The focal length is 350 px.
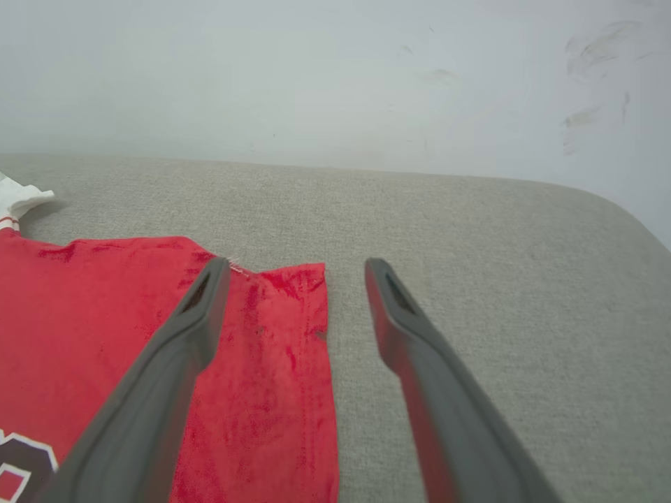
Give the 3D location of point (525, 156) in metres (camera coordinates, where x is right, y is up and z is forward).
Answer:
(0.290, 0.147, 0.553)

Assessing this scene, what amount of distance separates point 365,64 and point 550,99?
10.32 inches

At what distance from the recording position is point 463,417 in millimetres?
65

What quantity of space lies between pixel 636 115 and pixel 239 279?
602mm

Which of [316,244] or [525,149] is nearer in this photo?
[316,244]

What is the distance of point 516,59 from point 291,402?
1.665 feet

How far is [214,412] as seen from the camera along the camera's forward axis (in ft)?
0.541

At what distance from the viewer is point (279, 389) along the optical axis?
18.6cm

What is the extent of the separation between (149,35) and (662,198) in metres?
0.834

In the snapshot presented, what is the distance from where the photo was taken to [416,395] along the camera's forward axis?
0.074 m

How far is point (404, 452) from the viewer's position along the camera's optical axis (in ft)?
0.582

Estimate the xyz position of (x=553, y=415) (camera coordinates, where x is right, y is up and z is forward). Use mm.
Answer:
(121, -91, 200)

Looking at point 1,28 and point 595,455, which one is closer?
point 595,455

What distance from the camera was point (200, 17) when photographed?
0.426 metres

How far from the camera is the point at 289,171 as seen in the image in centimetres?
39.5

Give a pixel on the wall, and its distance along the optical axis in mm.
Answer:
[595,48], 453 mm

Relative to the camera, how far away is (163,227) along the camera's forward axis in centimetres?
28.7

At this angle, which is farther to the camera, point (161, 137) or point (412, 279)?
point (161, 137)
